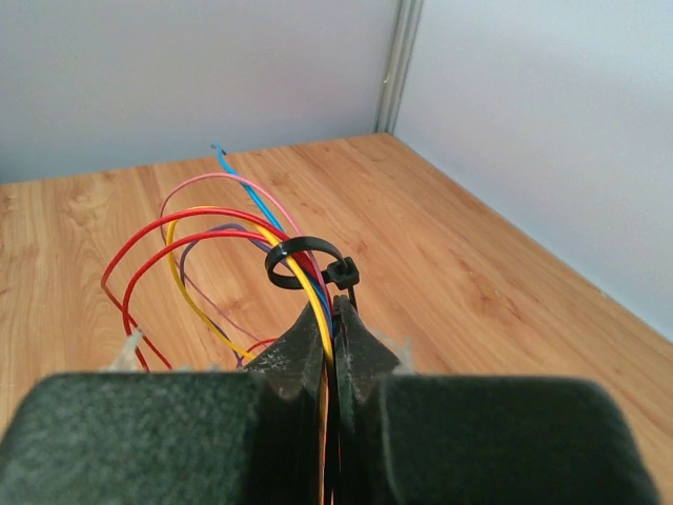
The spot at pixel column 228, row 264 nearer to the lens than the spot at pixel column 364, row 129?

yes

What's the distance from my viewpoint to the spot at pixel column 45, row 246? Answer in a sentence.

The camera is 45.3 cm from the spot at pixel column 45, row 246.

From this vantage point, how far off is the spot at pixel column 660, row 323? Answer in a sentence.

The spot at pixel column 660, row 323 sits about 48.0 cm away.

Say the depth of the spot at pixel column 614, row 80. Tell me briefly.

Maybe 47.1 cm.

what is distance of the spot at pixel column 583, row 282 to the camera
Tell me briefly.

Maybe 51.7 cm.

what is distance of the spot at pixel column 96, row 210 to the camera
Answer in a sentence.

The depth is 51.4 cm.

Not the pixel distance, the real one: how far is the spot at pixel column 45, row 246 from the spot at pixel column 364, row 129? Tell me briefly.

59.4 cm

